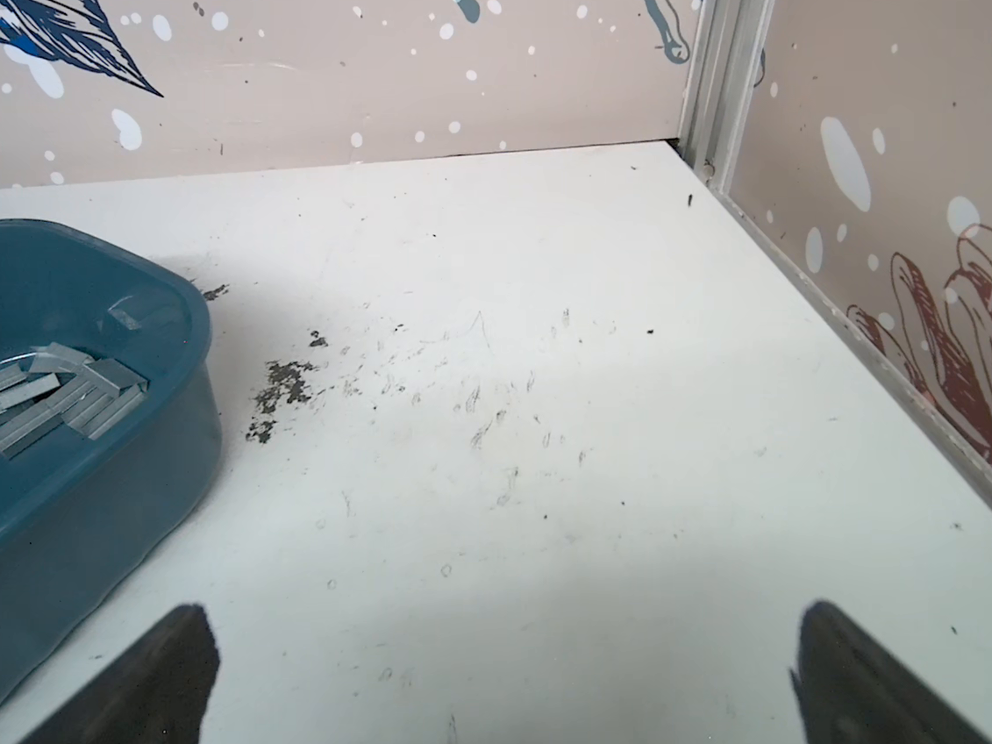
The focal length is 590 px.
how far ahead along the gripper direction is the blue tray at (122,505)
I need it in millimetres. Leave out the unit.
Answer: 75
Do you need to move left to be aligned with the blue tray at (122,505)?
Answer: Yes.
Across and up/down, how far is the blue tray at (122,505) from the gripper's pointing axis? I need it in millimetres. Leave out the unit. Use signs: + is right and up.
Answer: (-116, -50)
